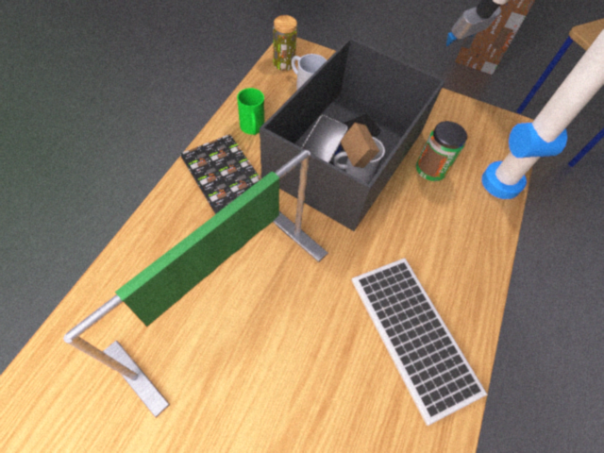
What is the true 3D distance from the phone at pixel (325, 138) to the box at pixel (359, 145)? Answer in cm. Straight line: 9.8 cm.
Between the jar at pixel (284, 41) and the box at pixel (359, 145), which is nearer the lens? The box, by the look of it.
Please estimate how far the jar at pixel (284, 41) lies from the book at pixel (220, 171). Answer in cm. roughly 41.5 cm
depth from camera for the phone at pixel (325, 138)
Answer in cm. That's 92.7 cm.
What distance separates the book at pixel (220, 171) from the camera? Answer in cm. It's about 96.2 cm away.
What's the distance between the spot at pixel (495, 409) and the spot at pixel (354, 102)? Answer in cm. Estimated: 111.1 cm.
